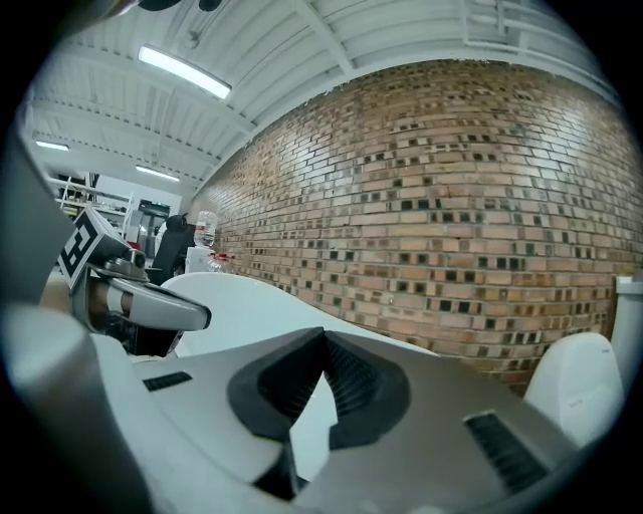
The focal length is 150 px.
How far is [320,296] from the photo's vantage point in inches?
30.50

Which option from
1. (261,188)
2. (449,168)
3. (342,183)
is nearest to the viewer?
(449,168)

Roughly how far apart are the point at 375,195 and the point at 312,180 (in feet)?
1.43

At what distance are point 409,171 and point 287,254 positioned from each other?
81.2cm

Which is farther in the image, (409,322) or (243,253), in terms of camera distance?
(243,253)

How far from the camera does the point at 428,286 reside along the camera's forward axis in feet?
1.69

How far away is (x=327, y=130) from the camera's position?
0.92m

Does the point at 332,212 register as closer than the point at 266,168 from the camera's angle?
Yes

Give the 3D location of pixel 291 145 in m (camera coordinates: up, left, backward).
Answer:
(0.926, 0.267, -1.120)

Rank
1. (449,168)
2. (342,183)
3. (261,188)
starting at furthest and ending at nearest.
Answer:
1. (261,188)
2. (342,183)
3. (449,168)

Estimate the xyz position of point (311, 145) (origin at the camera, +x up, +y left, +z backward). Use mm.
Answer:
(799, 83, -977)

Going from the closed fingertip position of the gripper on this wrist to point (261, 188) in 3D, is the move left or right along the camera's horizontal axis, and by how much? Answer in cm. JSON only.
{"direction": "left", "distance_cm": 54.9}

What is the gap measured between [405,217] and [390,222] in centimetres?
6.8

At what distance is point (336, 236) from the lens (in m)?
0.77

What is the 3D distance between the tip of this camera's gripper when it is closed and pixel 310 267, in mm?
731

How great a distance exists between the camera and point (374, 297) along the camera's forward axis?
0.63 metres

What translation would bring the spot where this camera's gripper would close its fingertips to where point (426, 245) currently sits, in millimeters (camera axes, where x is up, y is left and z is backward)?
(86, -417, -431)

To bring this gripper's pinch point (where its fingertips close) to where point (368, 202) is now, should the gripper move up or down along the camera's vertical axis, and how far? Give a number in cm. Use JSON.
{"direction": "up", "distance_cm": 30.1}

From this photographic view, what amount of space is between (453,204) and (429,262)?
263mm

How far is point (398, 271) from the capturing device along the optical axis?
0.59m

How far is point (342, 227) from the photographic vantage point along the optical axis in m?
0.76

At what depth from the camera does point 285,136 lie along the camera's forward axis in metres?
1.20

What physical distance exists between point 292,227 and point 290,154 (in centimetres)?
66.7

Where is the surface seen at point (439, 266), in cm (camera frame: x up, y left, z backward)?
(-4.9, -44.7, -50.2)

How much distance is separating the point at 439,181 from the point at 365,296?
0.61 m

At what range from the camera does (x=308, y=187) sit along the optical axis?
92.5 centimetres

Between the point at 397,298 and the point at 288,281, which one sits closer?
the point at 397,298
